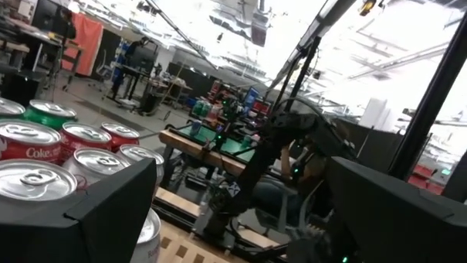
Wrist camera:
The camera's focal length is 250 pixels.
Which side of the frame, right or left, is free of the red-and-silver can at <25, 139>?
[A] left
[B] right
B
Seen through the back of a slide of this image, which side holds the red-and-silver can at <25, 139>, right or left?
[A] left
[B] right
B
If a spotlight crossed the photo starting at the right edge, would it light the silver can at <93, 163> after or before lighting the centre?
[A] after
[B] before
A
